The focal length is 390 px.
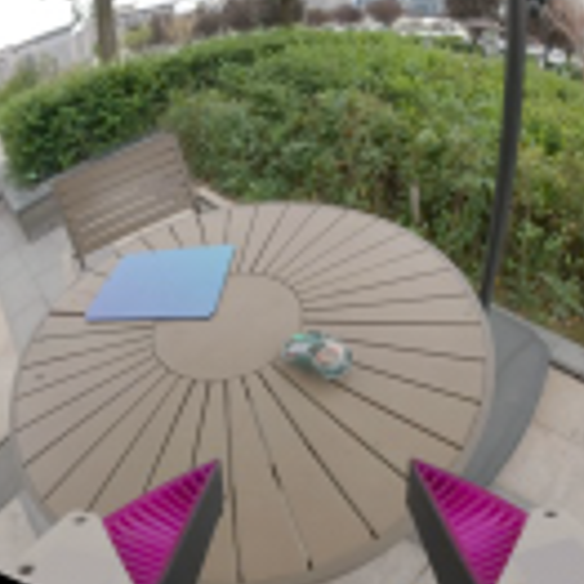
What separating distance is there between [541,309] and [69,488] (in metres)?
1.790

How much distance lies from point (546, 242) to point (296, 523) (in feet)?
5.189

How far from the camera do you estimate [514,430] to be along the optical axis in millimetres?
1119

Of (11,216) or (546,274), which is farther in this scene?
(11,216)

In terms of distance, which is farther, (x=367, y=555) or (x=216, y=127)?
(x=216, y=127)

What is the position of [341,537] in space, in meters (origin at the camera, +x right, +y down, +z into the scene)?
(0.048, 0.253, 0.345)

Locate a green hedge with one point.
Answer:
(488,158)

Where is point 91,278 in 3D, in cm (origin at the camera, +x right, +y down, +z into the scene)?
(-43.3, -3.5, 76.4)

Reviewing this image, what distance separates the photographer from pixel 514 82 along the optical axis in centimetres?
72.1

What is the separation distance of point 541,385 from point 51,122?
12.845ft

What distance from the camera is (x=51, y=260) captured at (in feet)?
8.042

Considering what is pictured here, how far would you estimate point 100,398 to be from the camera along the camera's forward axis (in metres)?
0.512

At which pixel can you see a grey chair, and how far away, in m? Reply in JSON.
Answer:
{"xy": [122, 189], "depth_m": 1.223}

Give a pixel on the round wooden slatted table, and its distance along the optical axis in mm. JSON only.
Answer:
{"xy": [242, 425], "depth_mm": 466}

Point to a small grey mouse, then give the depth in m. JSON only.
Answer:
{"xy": [323, 354], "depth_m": 0.534}

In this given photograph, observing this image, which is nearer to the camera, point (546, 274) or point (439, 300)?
point (439, 300)

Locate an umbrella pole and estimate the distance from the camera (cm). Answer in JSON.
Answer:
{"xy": [510, 91], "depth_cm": 74.2}

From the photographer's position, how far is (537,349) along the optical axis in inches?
53.58

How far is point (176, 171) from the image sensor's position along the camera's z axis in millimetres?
1316

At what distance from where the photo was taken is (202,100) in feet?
9.041

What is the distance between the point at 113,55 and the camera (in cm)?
376.3

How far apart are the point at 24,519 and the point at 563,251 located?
251.6 cm
